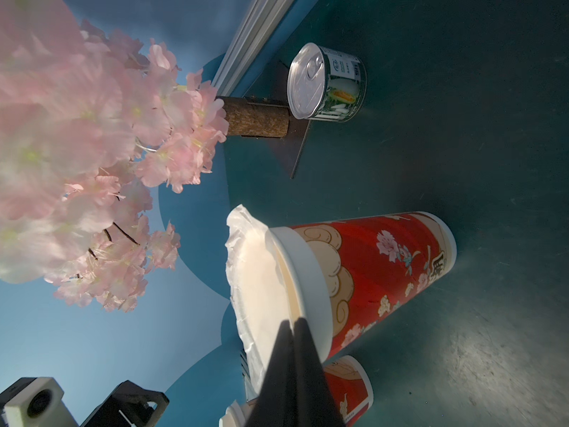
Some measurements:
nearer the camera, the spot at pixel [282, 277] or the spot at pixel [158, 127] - The spot at pixel [282, 277]
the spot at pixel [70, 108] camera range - 11 centimeters
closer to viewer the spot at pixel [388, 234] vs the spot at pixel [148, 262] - The spot at pixel [388, 234]
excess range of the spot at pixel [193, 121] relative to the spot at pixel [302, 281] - 7 centimeters
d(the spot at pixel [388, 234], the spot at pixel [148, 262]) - 31 centimeters
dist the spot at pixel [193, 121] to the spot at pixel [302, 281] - 14 centimeters
